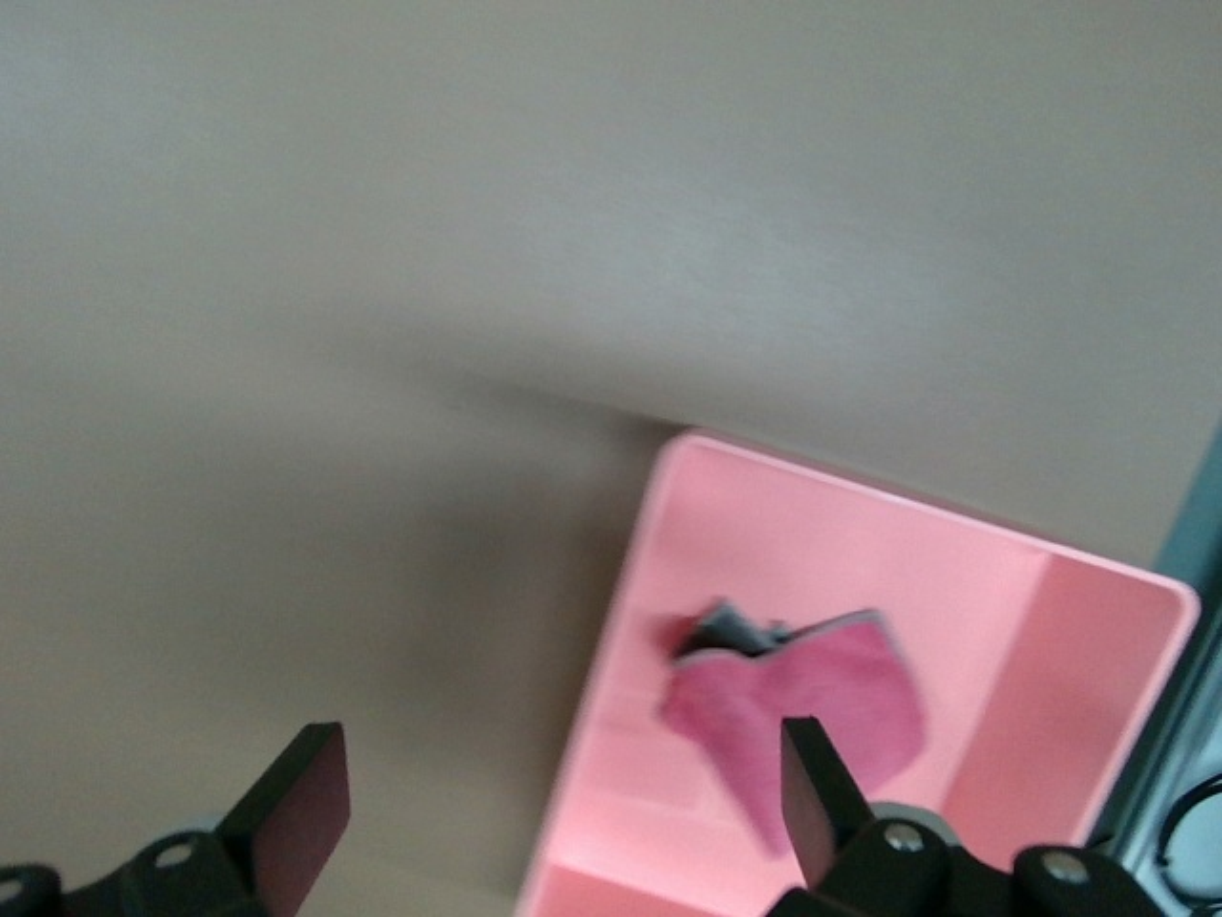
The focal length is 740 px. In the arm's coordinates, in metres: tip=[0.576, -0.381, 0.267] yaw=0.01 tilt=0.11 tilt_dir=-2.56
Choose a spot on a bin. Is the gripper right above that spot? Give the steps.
Bin: at (1041, 644)
Spot straight below the gripper: (636, 481)
Gap right in the picture ≈ 0.228 m
Gap up in the picture ≈ -0.091 m
Picture right, in the arm's axes = (cos(yaw), sin(yaw)) = (cos(0.01), sin(0.01)) = (1.000, 0.010)
Picture up, in the arm's axes = (-sin(yaw), cos(yaw)) = (-0.010, 1.000)
Move = gap right · picture right + gap up · picture up = 0.228 · (1.000, 0.010) + (-0.091) · (-0.010, 1.000) = (0.229, -0.089) m
New position = tip + move = (0.576, -0.381) + (0.229, -0.089) = (0.805, -0.470) m
Distance to move = √(0.229² + (-0.089)²) = 0.246 m
Lined up (within 0.02 m)? 0.246 ≥ 0.02, so no
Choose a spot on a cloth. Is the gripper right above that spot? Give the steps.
Cloth: at (842, 673)
Spot straight below the gripper: (636, 481)
Gap right in the picture ≈ 0.117 m
Gap up in the picture ≈ -0.106 m
Picture right, in the arm's axes = (cos(yaw), sin(yaw)) = (cos(0.01), sin(0.01)) = (1.000, 0.010)
Picture up, in the arm's axes = (-sin(yaw), cos(yaw)) = (-0.010, 1.000)
Move = gap right · picture right + gap up · picture up = 0.117 · (1.000, 0.010) + (-0.106) · (-0.010, 1.000) = (0.118, -0.105) m
New position = tip + move = (0.576, -0.381) + (0.118, -0.105) = (0.694, -0.486) m
Distance to move = √(0.118² + (-0.105)²) = 0.158 m
Lined up (within 0.02 m)? 0.158 ≥ 0.02, so no
